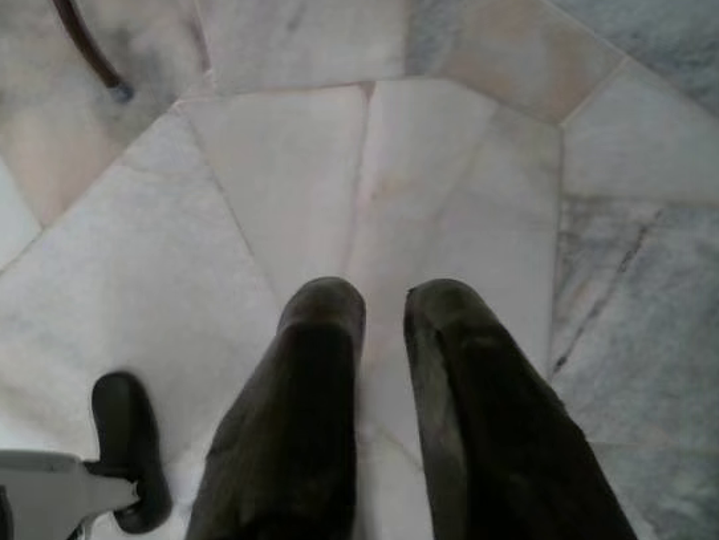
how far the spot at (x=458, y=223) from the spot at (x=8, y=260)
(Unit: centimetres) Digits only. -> 57.0
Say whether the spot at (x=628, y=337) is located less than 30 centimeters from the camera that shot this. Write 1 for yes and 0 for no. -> 0
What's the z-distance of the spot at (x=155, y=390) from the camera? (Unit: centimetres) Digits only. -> 64.8
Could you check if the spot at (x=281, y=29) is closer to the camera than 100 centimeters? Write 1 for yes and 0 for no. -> 1
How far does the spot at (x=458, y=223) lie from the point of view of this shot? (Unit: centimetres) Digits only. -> 65.1
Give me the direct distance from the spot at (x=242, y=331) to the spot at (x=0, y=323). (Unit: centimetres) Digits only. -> 31.4
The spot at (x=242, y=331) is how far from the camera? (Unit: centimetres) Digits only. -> 64.7
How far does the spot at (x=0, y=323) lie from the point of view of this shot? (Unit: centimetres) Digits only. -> 65.8
